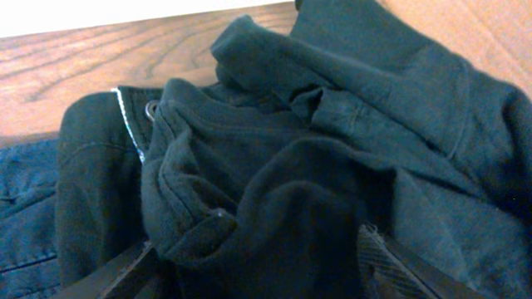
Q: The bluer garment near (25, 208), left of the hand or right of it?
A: left
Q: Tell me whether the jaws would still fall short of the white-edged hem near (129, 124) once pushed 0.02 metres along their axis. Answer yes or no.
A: Yes
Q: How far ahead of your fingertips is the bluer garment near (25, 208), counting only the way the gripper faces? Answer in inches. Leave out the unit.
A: 1.0
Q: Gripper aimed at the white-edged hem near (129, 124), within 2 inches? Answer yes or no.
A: No
